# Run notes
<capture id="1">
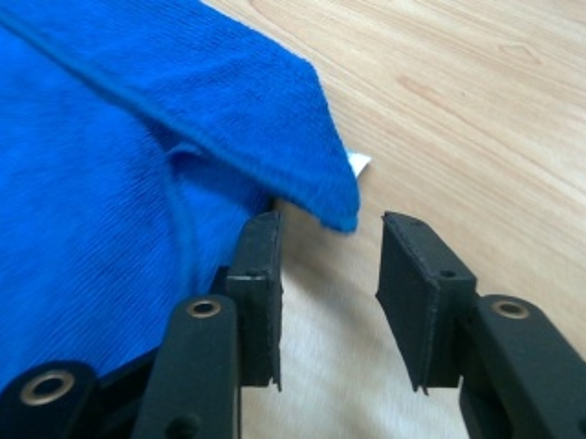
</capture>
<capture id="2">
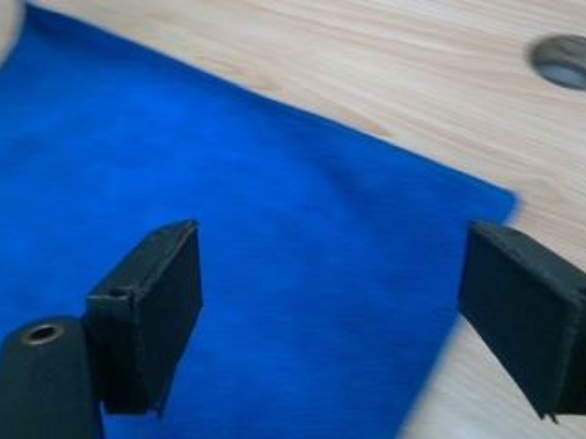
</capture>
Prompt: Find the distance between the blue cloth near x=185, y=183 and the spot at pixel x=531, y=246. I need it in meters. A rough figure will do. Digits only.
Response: 0.15

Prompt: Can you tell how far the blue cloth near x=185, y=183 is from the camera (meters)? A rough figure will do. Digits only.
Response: 0.19

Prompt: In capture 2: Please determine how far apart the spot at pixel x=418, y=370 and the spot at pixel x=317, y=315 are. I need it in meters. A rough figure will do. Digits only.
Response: 0.04

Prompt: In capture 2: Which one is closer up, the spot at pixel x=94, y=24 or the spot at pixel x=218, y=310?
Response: spot at pixel x=218, y=310

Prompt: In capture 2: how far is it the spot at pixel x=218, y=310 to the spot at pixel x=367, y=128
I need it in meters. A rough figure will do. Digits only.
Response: 0.12

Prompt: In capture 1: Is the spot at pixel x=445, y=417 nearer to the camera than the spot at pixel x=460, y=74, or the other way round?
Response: spot at pixel x=445, y=417

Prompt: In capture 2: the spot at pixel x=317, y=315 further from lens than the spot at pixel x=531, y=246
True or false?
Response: True.

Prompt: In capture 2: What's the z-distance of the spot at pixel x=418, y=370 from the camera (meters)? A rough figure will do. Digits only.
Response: 0.14

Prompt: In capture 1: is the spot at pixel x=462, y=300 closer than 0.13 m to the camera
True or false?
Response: True.

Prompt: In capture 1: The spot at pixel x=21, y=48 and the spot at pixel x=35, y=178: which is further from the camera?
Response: spot at pixel x=21, y=48

